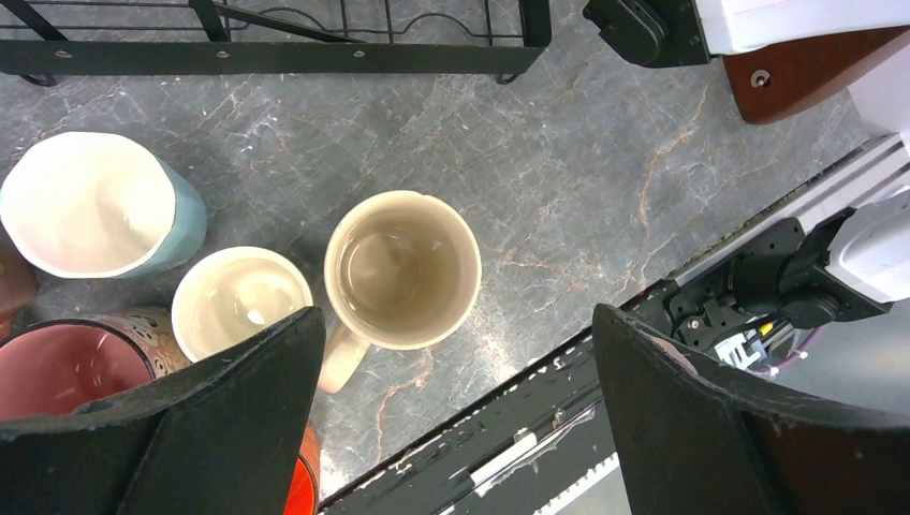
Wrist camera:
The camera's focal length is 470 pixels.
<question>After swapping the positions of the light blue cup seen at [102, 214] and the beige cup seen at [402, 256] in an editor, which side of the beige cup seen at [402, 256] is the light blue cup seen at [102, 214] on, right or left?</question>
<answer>right</answer>
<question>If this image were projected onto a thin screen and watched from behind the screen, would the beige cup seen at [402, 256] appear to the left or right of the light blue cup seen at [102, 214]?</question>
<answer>left</answer>
